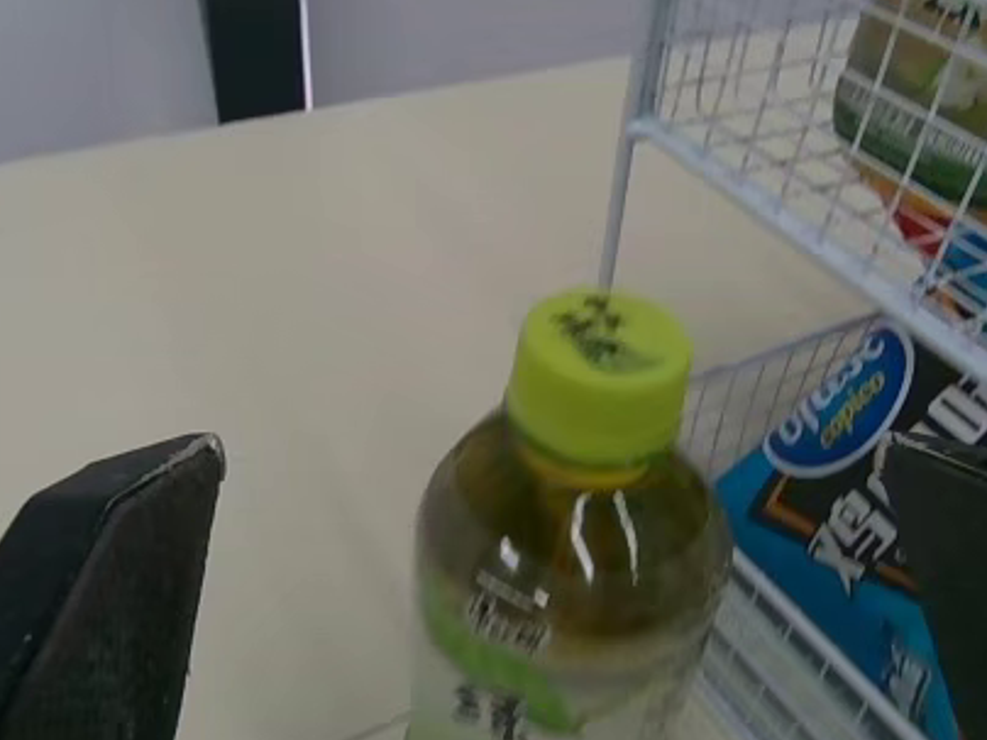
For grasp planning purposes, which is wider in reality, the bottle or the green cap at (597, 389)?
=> bottle
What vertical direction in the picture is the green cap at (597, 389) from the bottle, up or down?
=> up
